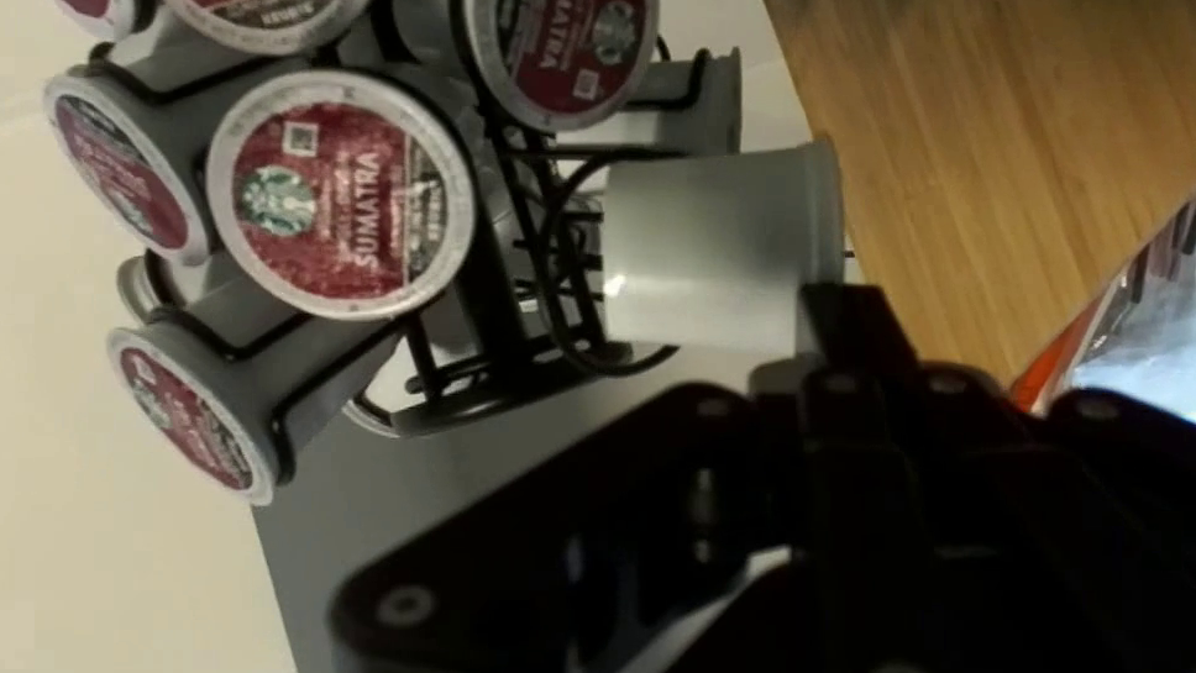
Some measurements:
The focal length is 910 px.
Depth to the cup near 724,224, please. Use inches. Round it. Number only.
7

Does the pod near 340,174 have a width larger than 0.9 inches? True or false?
True.

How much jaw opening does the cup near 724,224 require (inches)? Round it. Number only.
2

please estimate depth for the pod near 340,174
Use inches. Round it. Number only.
7

